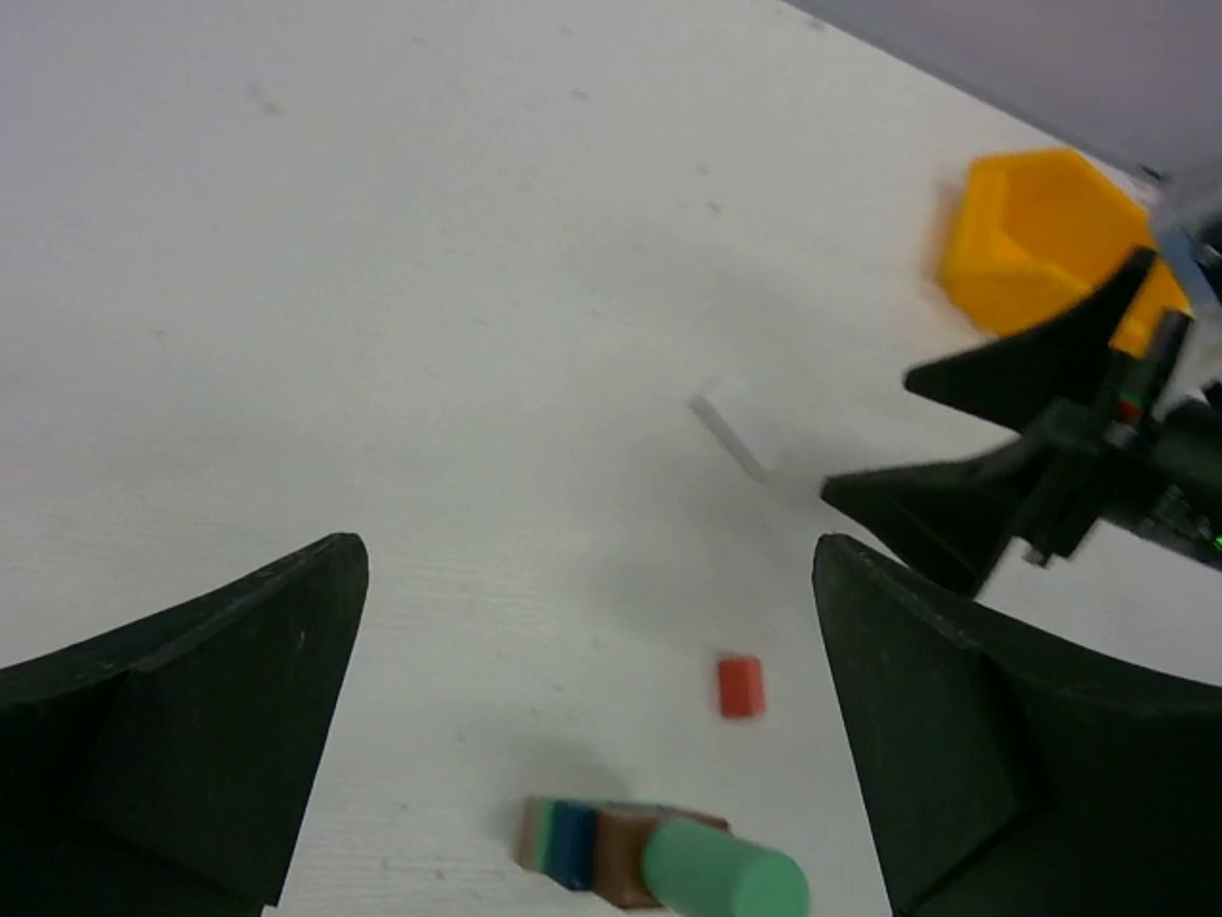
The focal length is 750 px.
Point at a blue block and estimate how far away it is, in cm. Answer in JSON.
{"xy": [575, 822], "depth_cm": 29.0}
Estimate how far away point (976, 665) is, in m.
0.083
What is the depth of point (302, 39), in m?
0.385
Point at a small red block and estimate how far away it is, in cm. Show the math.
Pixel: (739, 673)
Endpoints: (741, 656), (741, 717)
Apparent span = 717 - 656 = 61 px
Physical span ≈ 3.0 cm
Distance from the camera = focal length * physical span / apparent span = 750 * 3.0 / 61 = 36.9 cm
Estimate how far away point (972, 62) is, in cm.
64.6
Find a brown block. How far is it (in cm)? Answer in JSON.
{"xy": [625, 826], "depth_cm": 26.9}
